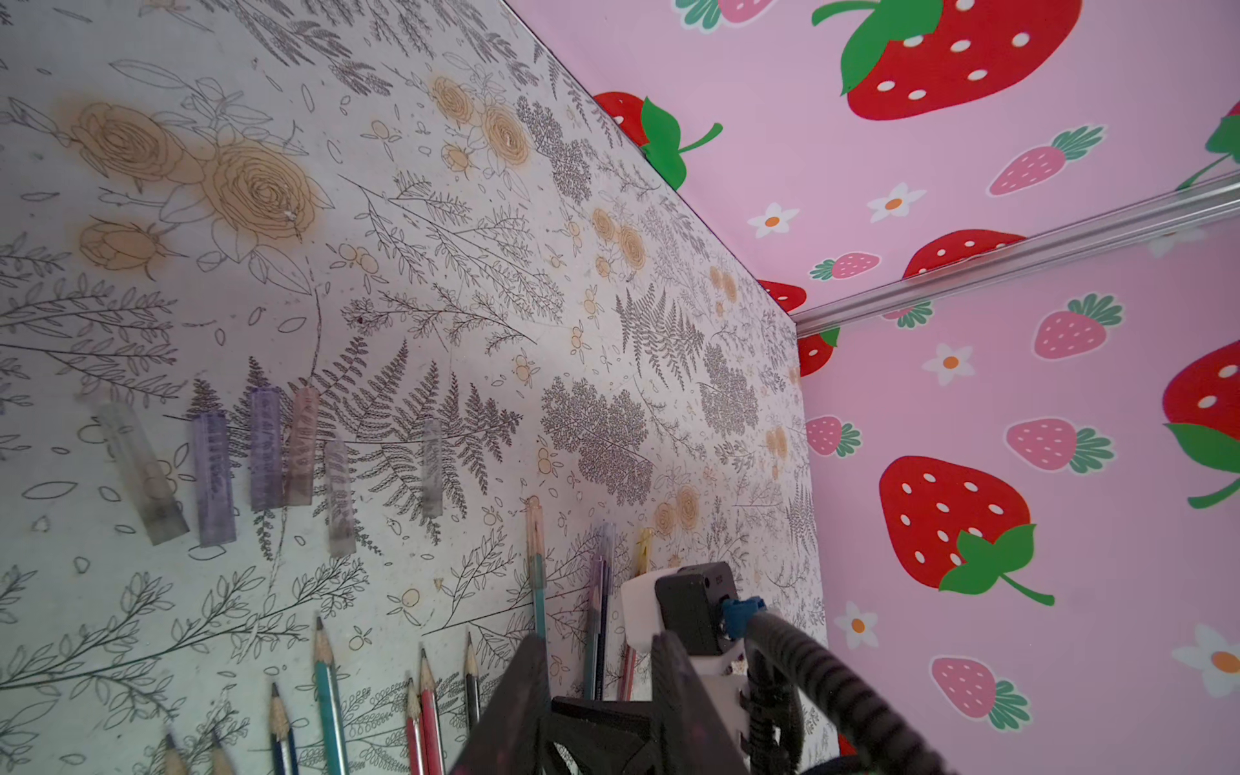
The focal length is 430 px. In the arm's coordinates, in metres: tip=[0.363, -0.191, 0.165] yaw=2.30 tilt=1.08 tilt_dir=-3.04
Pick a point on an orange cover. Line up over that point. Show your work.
Orange cover: at (533, 531)
Going straight down, the gripper lands at: (354, 604)
Gap right in the image: about 0.096 m
Gap up in the image: about 0.032 m
Image right, in the arm's axes = (cos(yaw), sin(yaw)) = (cos(2.30), sin(2.30)) = (-0.666, 0.746)
Image up, in the arm's axes = (-sin(yaw), cos(yaw)) = (-0.746, -0.666)
Move = gap right * image right + gap up * image up = 0.096 * (-0.666, 0.746) + 0.032 * (-0.746, -0.666) = (-0.088, 0.050) m
Target = tip + move = (0.363, -0.191) + (-0.088, 0.050) = (0.275, -0.141) m
Length of the move = sqrt((-0.088)^2 + 0.050^2) = 0.101 m
Lined up to begin with (within 0.02 m)? 0.101 >= 0.02, so no
